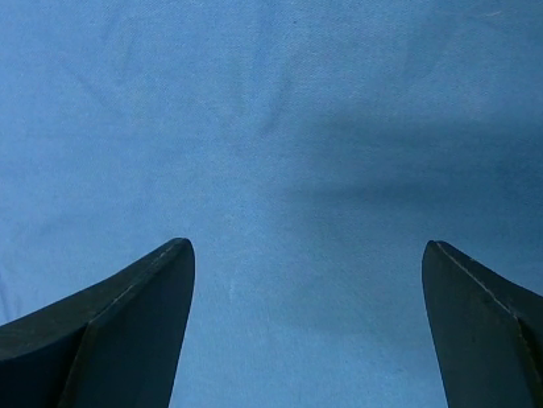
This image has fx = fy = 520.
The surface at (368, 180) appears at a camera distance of 18.3 centimetres.
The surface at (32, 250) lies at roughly 25.4 centimetres from the camera.
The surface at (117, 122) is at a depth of 21.3 centimetres.
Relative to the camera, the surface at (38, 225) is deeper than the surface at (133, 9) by 5.3 centimetres.
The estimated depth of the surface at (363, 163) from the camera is 18.2 centimetres.
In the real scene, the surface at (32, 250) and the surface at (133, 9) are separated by 12.7 centimetres, point to point.
